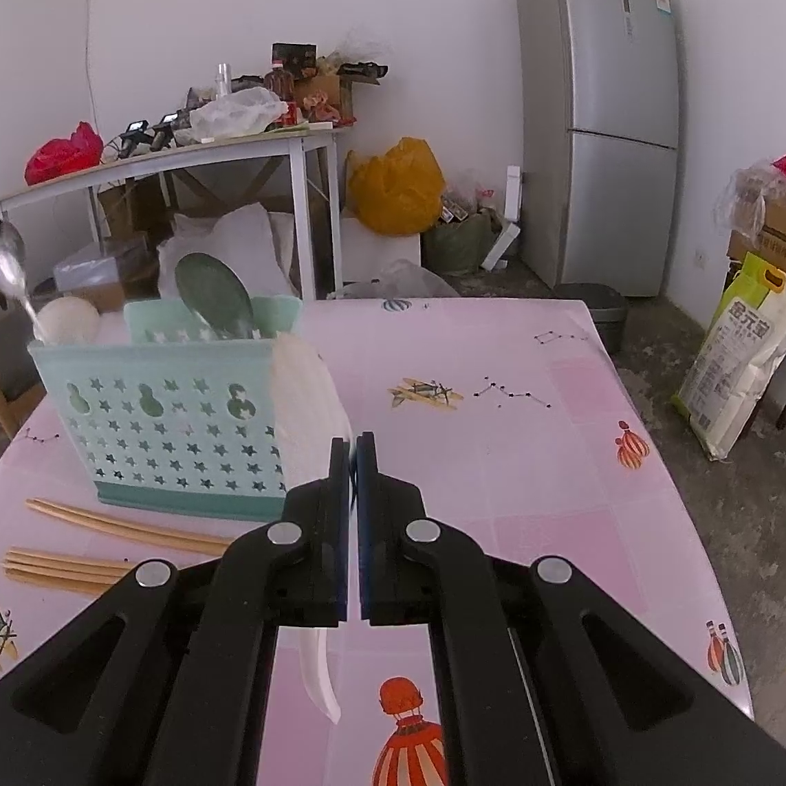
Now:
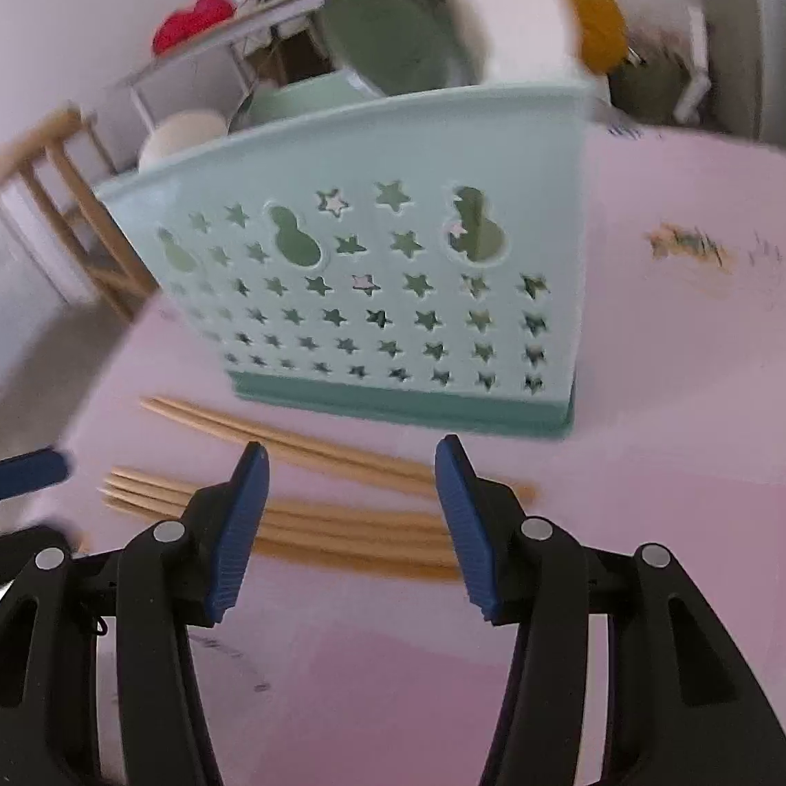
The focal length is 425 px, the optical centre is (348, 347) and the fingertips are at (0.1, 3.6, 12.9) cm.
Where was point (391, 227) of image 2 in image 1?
[200, 400]
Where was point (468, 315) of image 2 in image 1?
[242, 447]
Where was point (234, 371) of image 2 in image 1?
[99, 482]
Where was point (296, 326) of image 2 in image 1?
[145, 452]
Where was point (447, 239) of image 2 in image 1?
[227, 408]
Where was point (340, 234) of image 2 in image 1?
[174, 401]
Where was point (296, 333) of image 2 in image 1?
[146, 456]
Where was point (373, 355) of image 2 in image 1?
[191, 471]
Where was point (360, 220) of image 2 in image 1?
[185, 395]
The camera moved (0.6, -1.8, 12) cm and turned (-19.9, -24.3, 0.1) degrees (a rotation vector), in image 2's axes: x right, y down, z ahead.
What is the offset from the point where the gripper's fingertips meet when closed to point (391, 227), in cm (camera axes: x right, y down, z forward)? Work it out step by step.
Same point in image 1: (200, 400)
Lens distortion: too large to triangulate
Depth by eye ≈ 11.9 cm
Right of the camera ≈ 1.3 cm
Down from the camera ≈ -3.5 cm
From the fingertips = (right, down, depth) − fingertips = (1.3, -3.5, 11.9) − (0.1, 3.6, 12.9) = (1.2, -7.1, -1.0) cm
Would closing now pinch that exact spot? no
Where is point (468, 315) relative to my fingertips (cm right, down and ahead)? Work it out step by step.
Same point in image 1: (242, 447)
Lens distortion: too large to triangulate
Depth by eye ≈ 13.5 cm
Right of the camera ≈ 4.0 cm
Down from the camera ≈ -1.0 cm
From the fingertips = (right, down, depth) − fingertips = (4.0, -1.0, 13.5) − (0.1, 3.6, 12.9) = (3.9, -4.6, 0.6) cm
Would closing now pinch that exact spot? no
